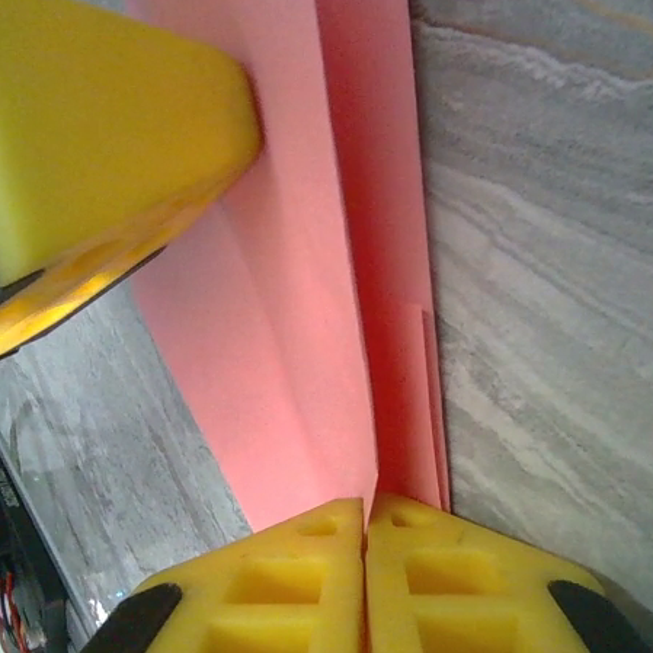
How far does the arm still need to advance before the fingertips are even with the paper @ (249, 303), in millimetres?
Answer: 34
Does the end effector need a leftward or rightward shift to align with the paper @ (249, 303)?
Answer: left
